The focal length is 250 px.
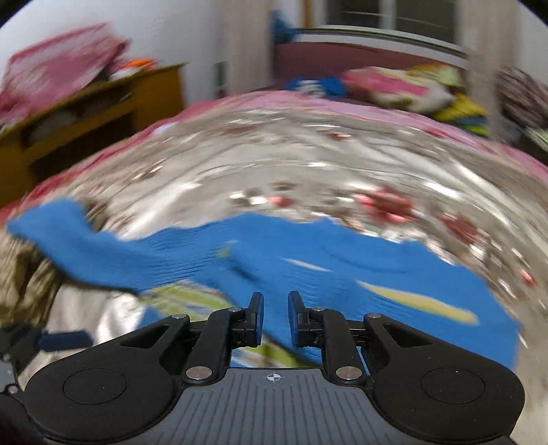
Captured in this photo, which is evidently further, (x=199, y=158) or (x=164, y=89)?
(x=164, y=89)

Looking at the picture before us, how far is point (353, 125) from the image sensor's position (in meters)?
0.650

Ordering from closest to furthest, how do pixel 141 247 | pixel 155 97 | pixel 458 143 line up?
pixel 141 247 → pixel 458 143 → pixel 155 97

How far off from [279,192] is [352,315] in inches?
9.35

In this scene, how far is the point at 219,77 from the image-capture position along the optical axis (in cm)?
201.6

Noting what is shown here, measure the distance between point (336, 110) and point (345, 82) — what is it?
91.0cm

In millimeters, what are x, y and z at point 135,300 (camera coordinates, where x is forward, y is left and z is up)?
(222, 138, -63)

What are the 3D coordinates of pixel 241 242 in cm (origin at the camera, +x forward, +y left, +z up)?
(27.6, 3.6, -0.6)

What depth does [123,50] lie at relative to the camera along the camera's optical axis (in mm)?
1036

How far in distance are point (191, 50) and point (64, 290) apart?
2.210 metres

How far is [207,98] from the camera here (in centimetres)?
205.7

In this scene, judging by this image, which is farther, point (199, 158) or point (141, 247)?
point (199, 158)

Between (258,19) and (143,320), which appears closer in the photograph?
(143,320)

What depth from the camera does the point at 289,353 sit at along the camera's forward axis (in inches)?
7.27

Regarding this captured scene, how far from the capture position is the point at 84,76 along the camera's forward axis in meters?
0.908

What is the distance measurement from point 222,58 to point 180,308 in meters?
2.494

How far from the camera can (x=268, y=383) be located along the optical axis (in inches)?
2.06

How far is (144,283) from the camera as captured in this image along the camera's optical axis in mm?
222

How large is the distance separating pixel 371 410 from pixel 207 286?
208mm

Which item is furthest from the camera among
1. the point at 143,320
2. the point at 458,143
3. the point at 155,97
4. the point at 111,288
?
the point at 155,97

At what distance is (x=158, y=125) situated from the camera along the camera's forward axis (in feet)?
2.560

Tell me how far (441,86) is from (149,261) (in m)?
1.737

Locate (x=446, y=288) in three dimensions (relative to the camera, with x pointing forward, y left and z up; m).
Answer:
(0.225, -0.183, -0.055)
